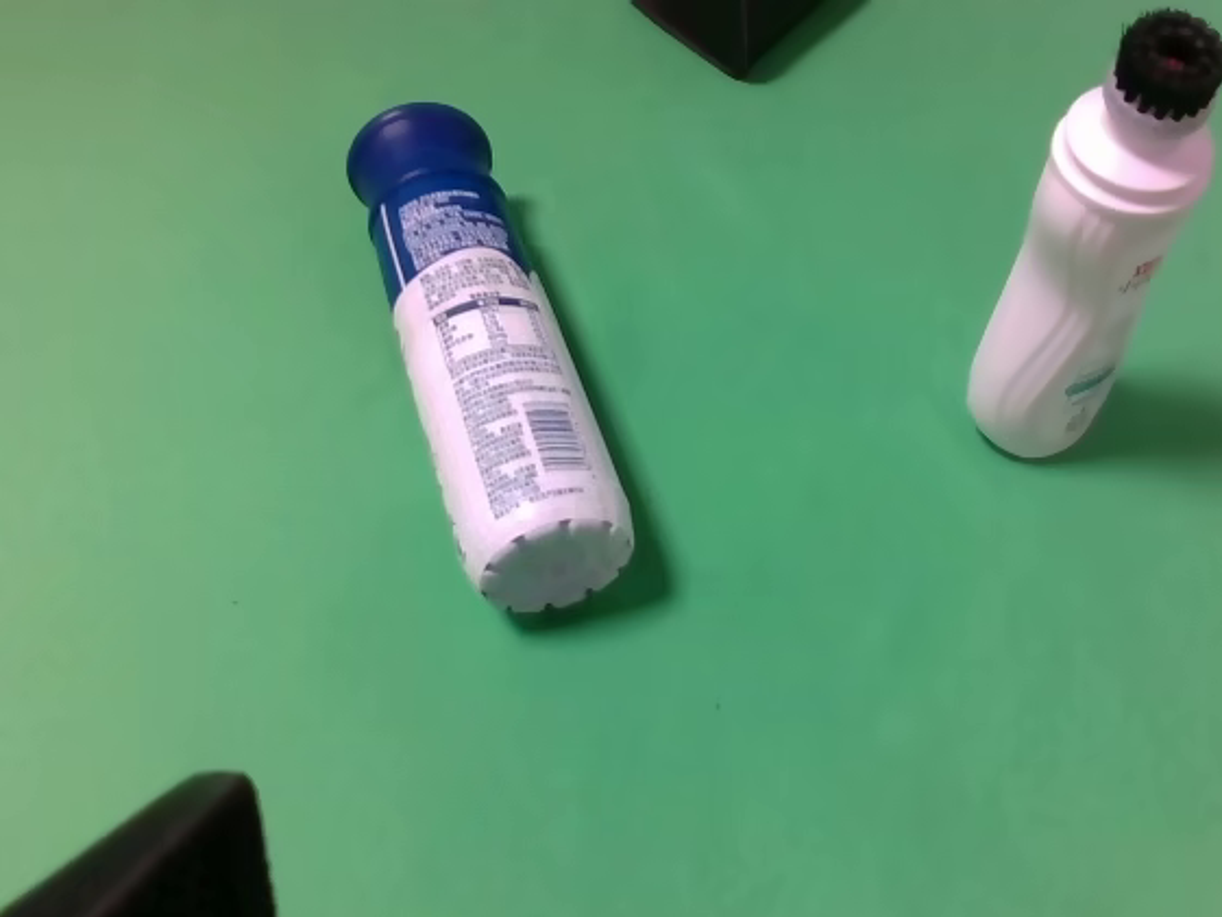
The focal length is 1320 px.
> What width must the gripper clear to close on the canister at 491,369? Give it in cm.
about 4.7 centimetres
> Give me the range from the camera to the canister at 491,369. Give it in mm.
about 376 millimetres
